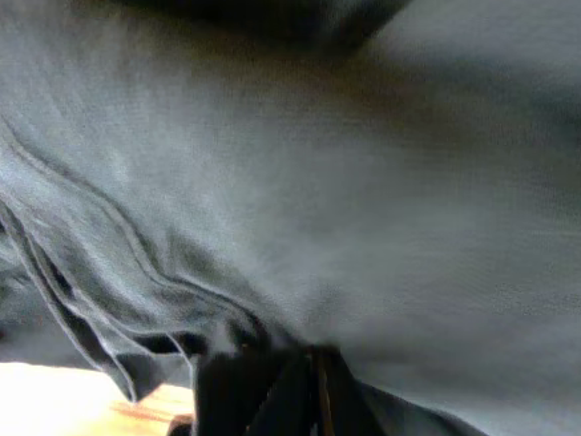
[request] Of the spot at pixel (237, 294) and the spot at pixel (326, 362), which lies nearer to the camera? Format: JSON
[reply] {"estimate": "spot at pixel (326, 362)"}
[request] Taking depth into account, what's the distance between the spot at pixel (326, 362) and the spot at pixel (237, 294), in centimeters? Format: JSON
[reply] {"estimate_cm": 4.8}
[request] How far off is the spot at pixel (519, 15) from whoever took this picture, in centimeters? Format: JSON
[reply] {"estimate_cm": 7.3}
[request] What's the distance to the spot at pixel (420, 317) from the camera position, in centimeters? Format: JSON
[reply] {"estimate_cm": 11.2}
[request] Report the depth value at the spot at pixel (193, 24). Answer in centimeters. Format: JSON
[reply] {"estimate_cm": 9.5}
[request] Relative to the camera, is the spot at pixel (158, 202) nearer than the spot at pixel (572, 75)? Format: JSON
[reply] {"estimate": false}
